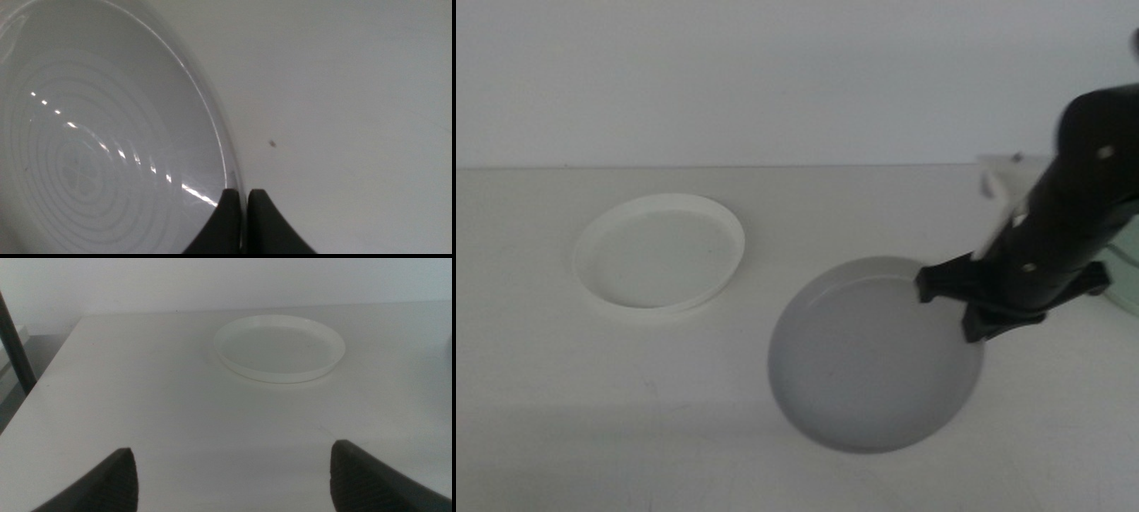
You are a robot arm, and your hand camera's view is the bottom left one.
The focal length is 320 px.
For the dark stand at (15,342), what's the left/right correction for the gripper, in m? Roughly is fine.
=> 0.25 left
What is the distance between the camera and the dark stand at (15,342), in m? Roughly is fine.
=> 0.38
